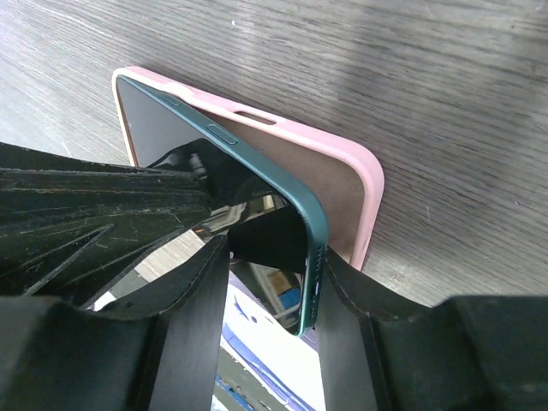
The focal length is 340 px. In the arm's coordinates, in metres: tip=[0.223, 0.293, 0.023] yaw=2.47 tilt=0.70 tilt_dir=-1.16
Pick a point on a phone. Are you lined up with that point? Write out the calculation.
Phone: at (272, 220)
Spot straight below the gripper: (268, 245)
Gap right in the picture ≈ 0.012 m
Gap up in the picture ≈ 0.026 m
Picture right, in the arm's axes = (cos(yaw), sin(yaw)) = (cos(2.47), sin(2.47)) = (-0.783, 0.622)
Picture up, in the arm's axes = (-sin(yaw), cos(yaw)) = (-0.622, -0.783)
Move = gap right × picture right + gap up × picture up = 0.012 × (-0.783, 0.622) + 0.026 × (-0.622, -0.783) = (-0.026, -0.013) m
Goal = tip + move = (0.223, 0.293) + (-0.026, -0.013) = (0.197, 0.280) m
Distance to move = √((-0.026)² + (-0.013)²) = 0.029 m
Lined up (within 0.02 m)? 0.029 ≥ 0.02, so no
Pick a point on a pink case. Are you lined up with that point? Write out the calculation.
Pink case: at (337, 167)
Spot straight below the gripper: (268, 245)
Gap right in the picture ≈ 0.027 m
Gap up in the picture ≈ 0.045 m
Picture right, in the arm's axes = (cos(yaw), sin(yaw)) = (cos(2.47), sin(2.47)) = (-0.783, 0.622)
Picture up, in the arm's axes = (-sin(yaw), cos(yaw)) = (-0.622, -0.783)
Move = gap right × picture right + gap up × picture up = 0.027 × (-0.783, 0.622) + 0.045 × (-0.622, -0.783) = (-0.049, -0.018) m
Goal = tip + move = (0.223, 0.293) + (-0.049, -0.018) = (0.174, 0.275) m
Distance to move = √((-0.049)² + (-0.018)²) = 0.052 m
Lined up (within 0.02 m)? 0.052 ≥ 0.02, so no
